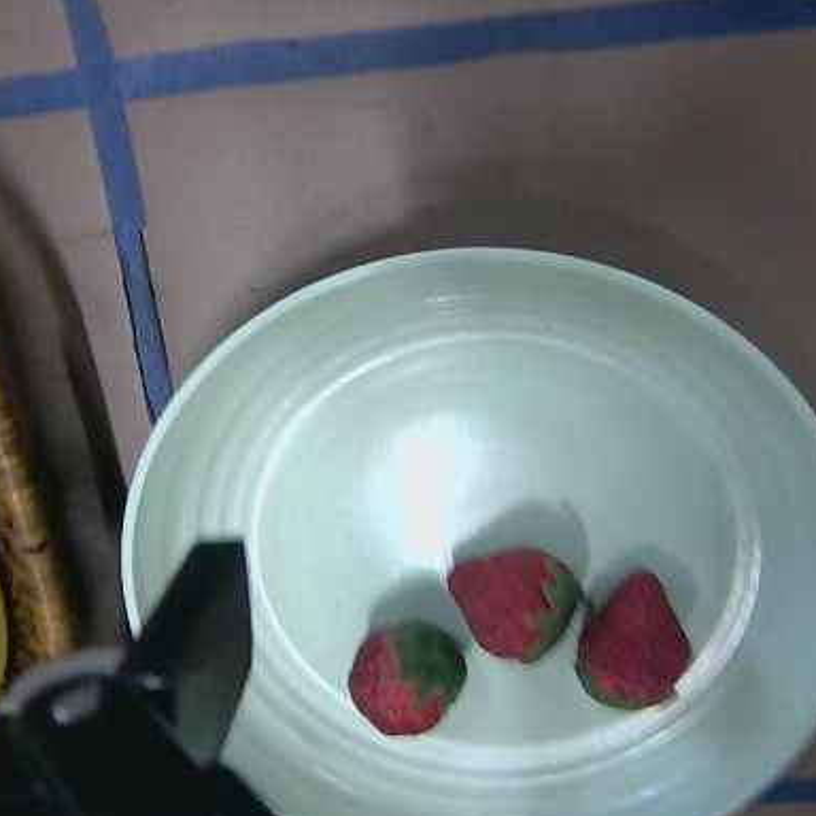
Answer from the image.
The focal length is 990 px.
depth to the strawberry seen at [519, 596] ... 27 centimeters
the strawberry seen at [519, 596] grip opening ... 3 centimeters
